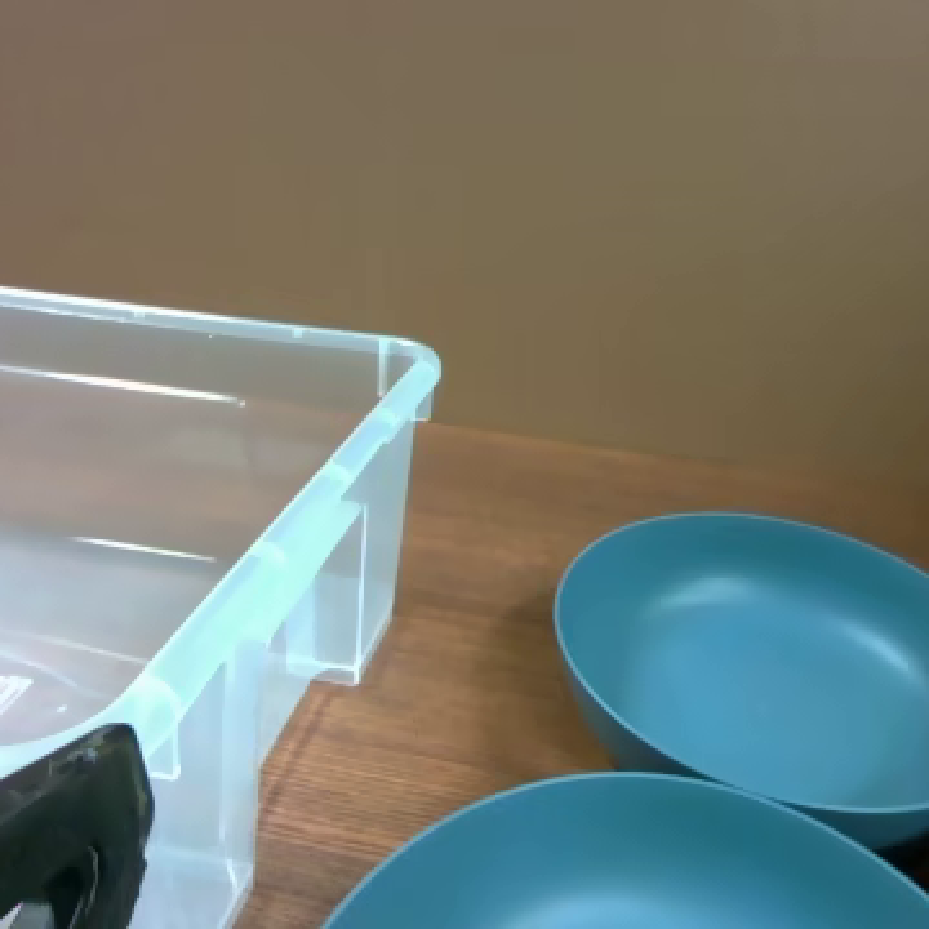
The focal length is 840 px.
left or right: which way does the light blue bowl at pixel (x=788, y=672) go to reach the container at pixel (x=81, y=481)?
left
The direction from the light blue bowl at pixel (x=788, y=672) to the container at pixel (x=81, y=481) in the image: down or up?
up
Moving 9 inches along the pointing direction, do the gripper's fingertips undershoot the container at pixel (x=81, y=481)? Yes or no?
yes
